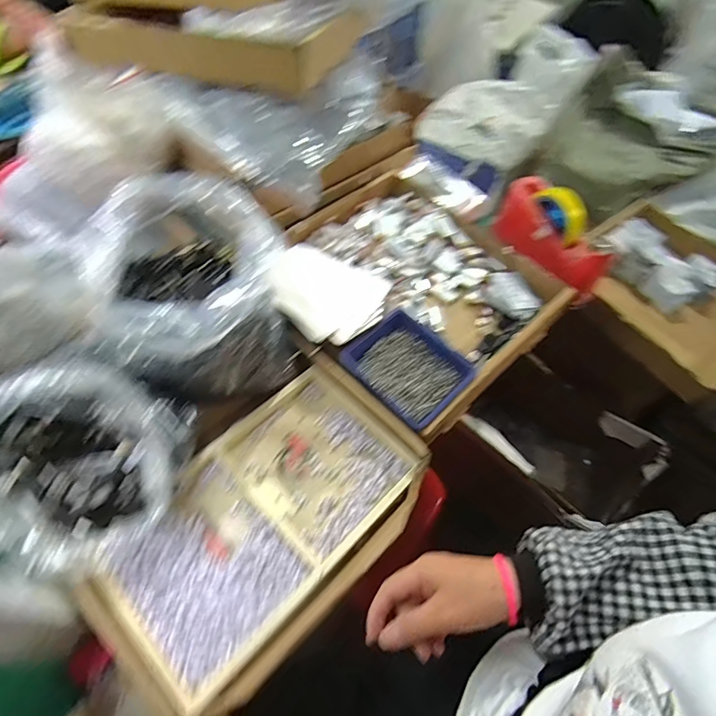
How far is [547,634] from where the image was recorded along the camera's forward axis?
0.319m

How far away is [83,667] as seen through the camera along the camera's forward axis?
16.41 inches

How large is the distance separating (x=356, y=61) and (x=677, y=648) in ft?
2.592

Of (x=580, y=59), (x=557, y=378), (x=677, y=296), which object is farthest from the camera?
(x=580, y=59)

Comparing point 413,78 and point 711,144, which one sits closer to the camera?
point 711,144

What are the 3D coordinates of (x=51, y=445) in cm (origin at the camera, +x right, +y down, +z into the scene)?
(-33.2, 9.5, 47.7)

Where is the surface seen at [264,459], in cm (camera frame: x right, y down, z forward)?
(-11.3, 12.2, 53.1)

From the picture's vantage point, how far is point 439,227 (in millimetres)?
731

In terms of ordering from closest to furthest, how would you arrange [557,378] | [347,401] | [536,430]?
[347,401] → [557,378] → [536,430]

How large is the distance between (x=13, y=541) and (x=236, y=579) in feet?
0.693

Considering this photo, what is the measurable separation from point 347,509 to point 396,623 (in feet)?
0.551

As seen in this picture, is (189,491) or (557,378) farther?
(557,378)

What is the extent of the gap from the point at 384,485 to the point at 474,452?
21.13 inches

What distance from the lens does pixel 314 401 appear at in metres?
0.579

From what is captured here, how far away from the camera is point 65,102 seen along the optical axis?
561 millimetres

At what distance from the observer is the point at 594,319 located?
872mm

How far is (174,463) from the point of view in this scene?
0.465 meters

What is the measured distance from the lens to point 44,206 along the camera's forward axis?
1.989 feet

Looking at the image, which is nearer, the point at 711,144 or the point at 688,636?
the point at 688,636

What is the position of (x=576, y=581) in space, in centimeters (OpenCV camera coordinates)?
(15.5, 15.9, 31.2)

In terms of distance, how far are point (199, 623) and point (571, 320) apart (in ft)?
3.036

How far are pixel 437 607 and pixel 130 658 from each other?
28.3 centimetres

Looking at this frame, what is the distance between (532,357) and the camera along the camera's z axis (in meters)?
1.126
